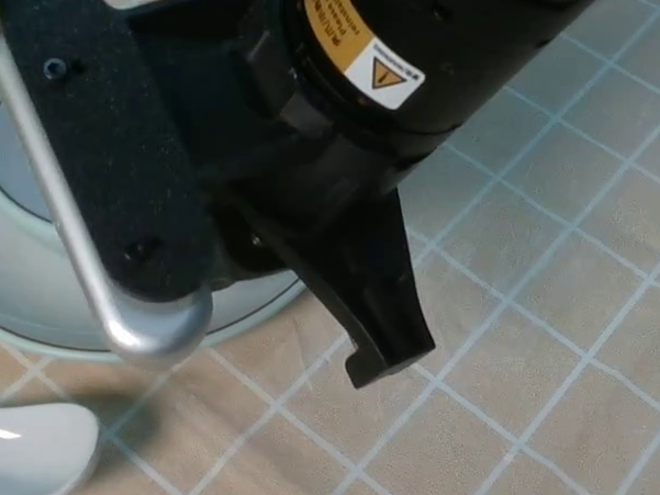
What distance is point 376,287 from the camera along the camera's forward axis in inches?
11.19

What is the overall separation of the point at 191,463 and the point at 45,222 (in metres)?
0.105

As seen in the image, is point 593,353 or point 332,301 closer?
point 332,301

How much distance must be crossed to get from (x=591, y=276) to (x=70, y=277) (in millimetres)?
210

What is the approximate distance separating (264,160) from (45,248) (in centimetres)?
18.4

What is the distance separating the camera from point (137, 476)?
1.183 ft

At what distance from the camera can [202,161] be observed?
0.236 m

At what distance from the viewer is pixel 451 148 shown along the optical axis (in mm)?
443

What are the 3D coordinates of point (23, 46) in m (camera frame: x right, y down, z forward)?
(-0.066, -0.044, 0.221)

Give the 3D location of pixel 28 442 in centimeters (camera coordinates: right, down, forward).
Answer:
(-10.5, 6.8, 35.7)

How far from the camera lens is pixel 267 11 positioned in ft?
0.774

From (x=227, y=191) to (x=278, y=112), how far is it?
3.4cm

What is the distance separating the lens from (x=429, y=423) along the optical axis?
1.217ft

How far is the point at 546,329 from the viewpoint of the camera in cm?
39.3

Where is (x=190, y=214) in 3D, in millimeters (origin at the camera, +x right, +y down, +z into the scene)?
(-30, -7, 220)

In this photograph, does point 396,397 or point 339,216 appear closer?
point 339,216

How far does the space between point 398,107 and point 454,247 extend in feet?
0.625

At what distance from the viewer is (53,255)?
402 mm

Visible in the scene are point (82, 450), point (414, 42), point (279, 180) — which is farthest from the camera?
point (82, 450)

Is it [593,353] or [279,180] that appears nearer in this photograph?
[279,180]

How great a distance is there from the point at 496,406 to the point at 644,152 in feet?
0.489

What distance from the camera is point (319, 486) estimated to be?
0.357m

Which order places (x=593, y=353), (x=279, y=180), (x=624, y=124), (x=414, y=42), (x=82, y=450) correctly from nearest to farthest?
(x=414, y=42) < (x=279, y=180) < (x=82, y=450) < (x=593, y=353) < (x=624, y=124)
